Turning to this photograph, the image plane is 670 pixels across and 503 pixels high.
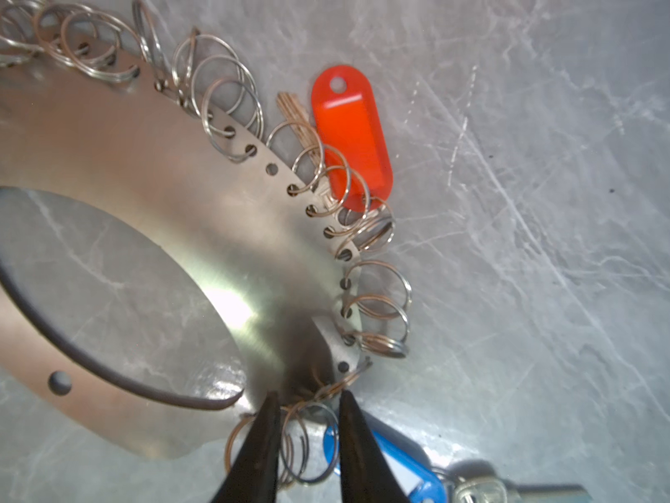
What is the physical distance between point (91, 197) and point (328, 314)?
9.4cm

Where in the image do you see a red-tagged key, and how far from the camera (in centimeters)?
(350, 135), 10.0 centimeters

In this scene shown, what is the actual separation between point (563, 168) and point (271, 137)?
0.107 m

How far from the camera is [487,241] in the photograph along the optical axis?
10.9cm

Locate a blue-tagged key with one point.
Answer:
(396, 465)

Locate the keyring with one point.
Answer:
(122, 76)

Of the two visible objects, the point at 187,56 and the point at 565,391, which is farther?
the point at 565,391

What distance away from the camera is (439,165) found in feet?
0.348

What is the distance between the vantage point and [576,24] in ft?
0.351

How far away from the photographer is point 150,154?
0.093m

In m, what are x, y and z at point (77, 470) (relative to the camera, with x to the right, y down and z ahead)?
(-0.100, 0.079, 0.102)

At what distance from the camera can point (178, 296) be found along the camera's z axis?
3.97 inches

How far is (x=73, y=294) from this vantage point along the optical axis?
0.097 m

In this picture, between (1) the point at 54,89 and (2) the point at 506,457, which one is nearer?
(1) the point at 54,89

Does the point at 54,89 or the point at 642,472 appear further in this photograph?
the point at 642,472

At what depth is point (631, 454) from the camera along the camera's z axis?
12.0cm

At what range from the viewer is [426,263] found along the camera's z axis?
0.354 feet

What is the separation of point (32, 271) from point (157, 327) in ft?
0.167

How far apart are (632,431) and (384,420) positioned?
94 mm

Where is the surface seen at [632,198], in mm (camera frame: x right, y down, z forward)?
(108, -18, 113)
